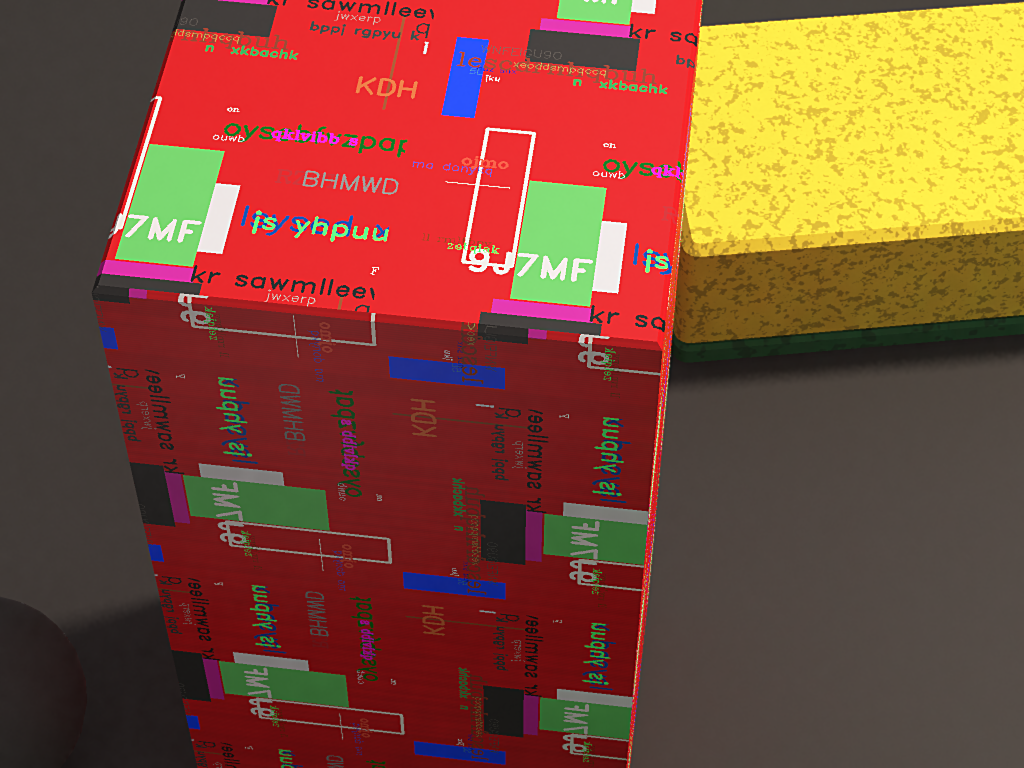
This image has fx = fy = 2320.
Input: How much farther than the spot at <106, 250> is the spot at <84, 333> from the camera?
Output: 21.3 cm
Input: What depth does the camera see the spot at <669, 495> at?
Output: 49.6 cm
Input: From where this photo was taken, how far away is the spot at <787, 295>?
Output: 50.1 cm
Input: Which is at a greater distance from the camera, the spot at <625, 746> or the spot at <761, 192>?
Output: the spot at <761, 192>
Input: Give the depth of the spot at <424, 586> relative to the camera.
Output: 35.2 cm
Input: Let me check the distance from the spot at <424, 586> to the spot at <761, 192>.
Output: 17.4 cm
